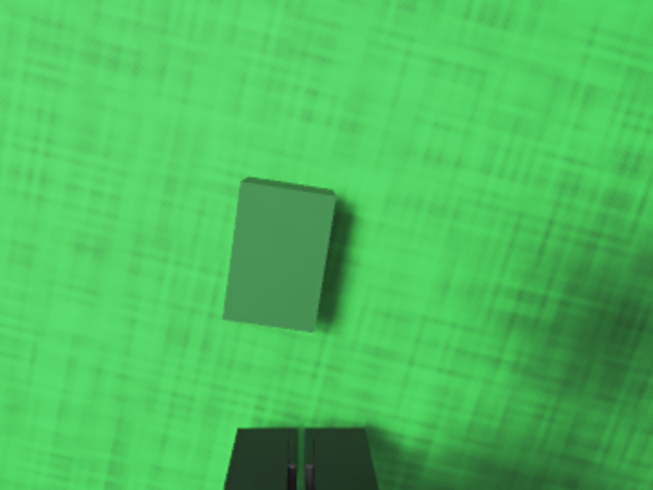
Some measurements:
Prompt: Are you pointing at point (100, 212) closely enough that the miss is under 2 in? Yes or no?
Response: no

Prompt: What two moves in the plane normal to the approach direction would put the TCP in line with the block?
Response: 0.2 in to the left, then 1.9 in up

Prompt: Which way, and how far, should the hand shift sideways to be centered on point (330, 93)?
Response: 0.3 in to the right

